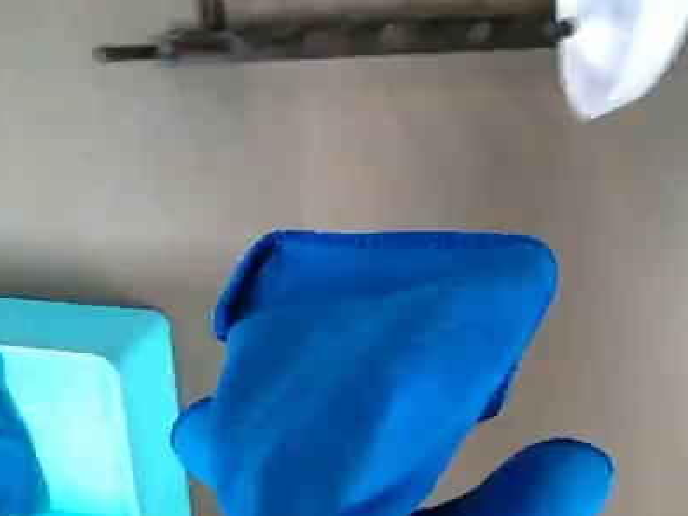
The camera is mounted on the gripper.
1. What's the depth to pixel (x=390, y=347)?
154 millimetres
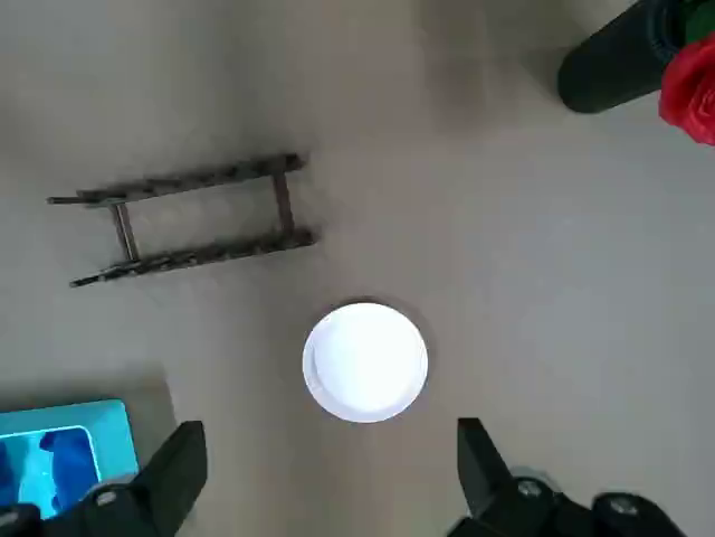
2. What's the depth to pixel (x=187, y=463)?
127 millimetres
